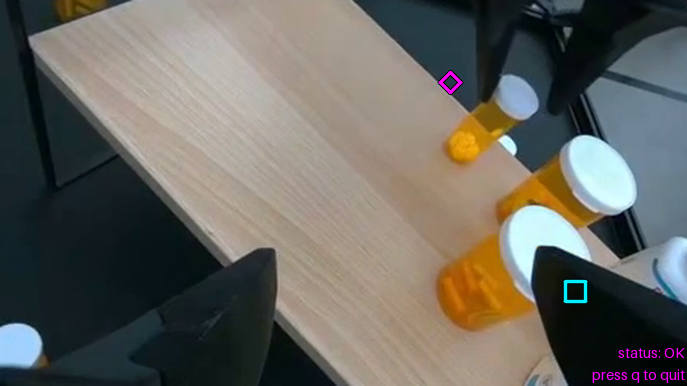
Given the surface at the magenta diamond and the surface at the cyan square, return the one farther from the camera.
The surface at the magenta diamond
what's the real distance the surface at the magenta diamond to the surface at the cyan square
51.8 centimeters
